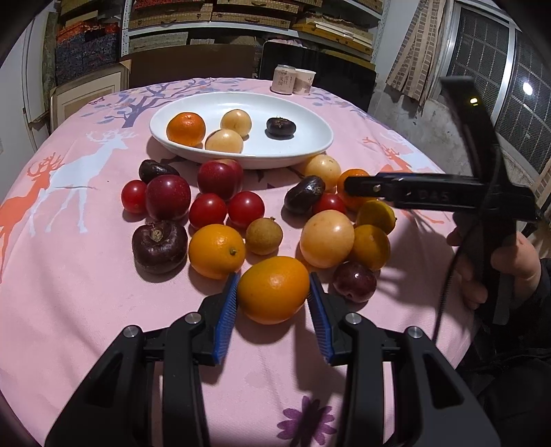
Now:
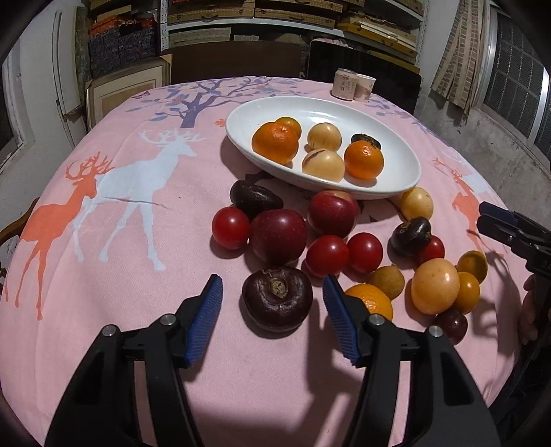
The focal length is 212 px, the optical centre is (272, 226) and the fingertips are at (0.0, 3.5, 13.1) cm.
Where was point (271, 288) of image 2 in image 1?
[151, 235]
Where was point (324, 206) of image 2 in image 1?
[207, 171]
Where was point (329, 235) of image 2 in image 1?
[208, 193]
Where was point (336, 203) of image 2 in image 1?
[219, 168]
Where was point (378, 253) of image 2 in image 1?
[258, 209]
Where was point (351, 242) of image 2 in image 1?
[232, 200]
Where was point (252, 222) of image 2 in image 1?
[146, 188]
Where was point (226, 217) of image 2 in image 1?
[130, 187]
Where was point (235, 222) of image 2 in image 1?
[136, 190]
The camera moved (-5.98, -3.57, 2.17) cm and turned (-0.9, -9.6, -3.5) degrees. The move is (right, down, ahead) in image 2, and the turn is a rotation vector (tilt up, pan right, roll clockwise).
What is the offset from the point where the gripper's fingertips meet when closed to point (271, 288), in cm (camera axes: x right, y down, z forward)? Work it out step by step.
Match in image 1: (151, 235)
Lens distortion: too large to triangulate
Depth ≈ 11.7 cm
Right of the camera = (x - centre x) × depth / focal length = (271 - 272) × 11.7 / 212 = -0.1 cm
Down from the camera = (y - centre y) × depth / focal length = (288 - 226) × 11.7 / 212 = 3.4 cm
Offset = (right, down, depth) - fingertips = (-0.1, 3.4, 11.7) - (0.0, 3.5, 13.1) = (-0.1, -0.1, -1.4) cm
Between the fingers? yes
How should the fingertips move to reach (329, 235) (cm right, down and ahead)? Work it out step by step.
Match in image 1: (208, 193)
Lens distortion: small
Corrected for the turn = (208, 193) rotated by (0.9, 9.6, 3.5) degrees = (247, 188)
Disparity in x = 247 - 329 = -82 px
Pixels from centre = 247 - 272 = -25 px
Depth = (focal length × move right - pixels from centre × move ahead) / disparity = (212 × (-5.98) - (-25) × 2.17) / (-82) = (-1267.76 - (-54.25)) / (-82) = -1213.51 / (-82) = 14.8 cm
Right of the camera = (x - centre x) × depth / focal length = (329 - 272) × 14.8 / 212 = 4.0 cm
Down from the camera = (y - centre y) × depth / focal length = (235 - 226) × 14.8 / 212 = 0.6 cm
Offset = (right, down, depth) - fingertips = (4.0, 0.6, 14.8) - (0.0, 3.5, 13.1) = (4.0, -2.9, 1.7) cm
Between the fingers? no
